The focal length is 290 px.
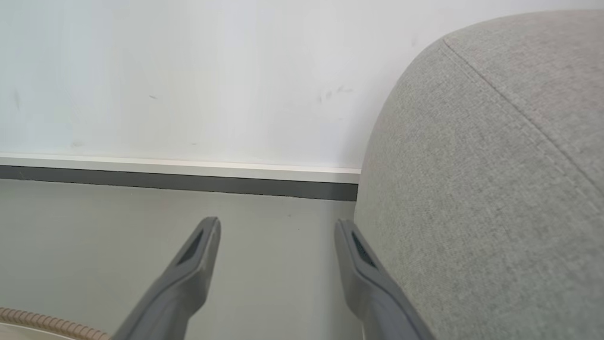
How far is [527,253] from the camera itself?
101mm

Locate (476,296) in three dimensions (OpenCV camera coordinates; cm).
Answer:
(6.9, 4.9, 11.0)

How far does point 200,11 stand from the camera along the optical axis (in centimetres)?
40.5

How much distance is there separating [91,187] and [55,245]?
0.159m

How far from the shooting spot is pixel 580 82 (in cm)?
13.8

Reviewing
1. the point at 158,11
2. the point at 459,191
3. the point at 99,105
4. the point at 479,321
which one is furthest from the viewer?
the point at 99,105

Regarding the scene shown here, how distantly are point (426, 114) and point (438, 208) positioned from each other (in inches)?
3.10

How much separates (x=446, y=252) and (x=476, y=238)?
0.060 ft

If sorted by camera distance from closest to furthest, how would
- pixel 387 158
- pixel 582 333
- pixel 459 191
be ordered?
pixel 582 333
pixel 459 191
pixel 387 158

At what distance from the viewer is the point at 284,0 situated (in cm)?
39.3

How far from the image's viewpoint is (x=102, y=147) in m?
0.555

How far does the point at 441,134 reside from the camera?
17.9cm

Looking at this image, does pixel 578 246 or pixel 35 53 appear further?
pixel 35 53

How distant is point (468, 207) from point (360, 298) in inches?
3.27

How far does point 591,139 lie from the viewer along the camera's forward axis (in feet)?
0.369

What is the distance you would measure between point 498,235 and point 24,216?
74.9 centimetres

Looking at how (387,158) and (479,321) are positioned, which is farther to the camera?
(387,158)

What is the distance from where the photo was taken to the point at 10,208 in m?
0.530

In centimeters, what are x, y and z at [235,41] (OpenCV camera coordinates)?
(-9.4, -18.1, 42.6)

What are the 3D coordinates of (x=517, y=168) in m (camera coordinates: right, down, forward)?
(0.090, -0.001, 0.125)

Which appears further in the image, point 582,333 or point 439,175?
point 439,175

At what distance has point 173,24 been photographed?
41.6cm

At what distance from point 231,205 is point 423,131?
0.429 metres
